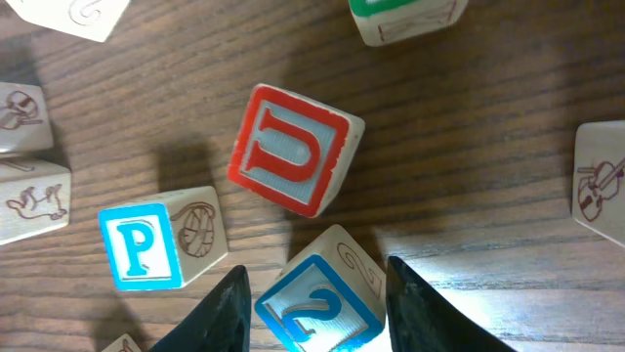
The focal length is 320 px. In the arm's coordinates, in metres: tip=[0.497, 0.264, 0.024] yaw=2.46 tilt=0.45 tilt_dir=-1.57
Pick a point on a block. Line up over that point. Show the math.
Block: pixel (298, 140)
Where the gripper would land: (308, 291)
Gap right in the image: about -0.001 m
Gap up in the image: about 0.044 m
Image right, in the arm's axes = (cos(yaw), sin(yaw)) = (cos(2.46), sin(2.46)) = (-0.777, 0.630)
Image up, in the arm's axes = (-sin(yaw), cos(yaw)) = (-0.630, -0.777)
Move = gap right * image right + gap up * image up = -0.001 * (-0.777, 0.630) + 0.044 * (-0.630, -0.777) = (-0.027, -0.035) m
Goal = tip + move = (0.497, 0.264) + (-0.027, -0.035) = (0.470, 0.229) m
Length of the move = sqrt((-0.027)^2 + (-0.035)^2) = 0.044 m
Lined up already (within 0.02 m)? 0.044 >= 0.02, so no
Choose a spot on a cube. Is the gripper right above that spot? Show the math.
Cube: pixel (35, 181)
Where the gripper would land: (308, 291)
Gap right in the image: about -0.126 m
Gap up in the image: about 0.028 m
Image right, in the arm's axes = (cos(yaw), sin(yaw)) = (cos(2.46), sin(2.46)) = (-0.777, 0.630)
Image up, in the arm's axes = (-sin(yaw), cos(yaw)) = (-0.630, -0.777)
Move = gap right * image right + gap up * image up = -0.126 * (-0.777, 0.630) + 0.028 * (-0.630, -0.777) = (0.080, -0.101) m
Goal = tip + move = (0.497, 0.264) + (0.080, -0.101) = (0.577, 0.163) m
Length of the move = sqrt(0.080^2 + (-0.101)^2) = 0.129 m
Lined up (within 0.02 m)? 0.129 >= 0.02, so no
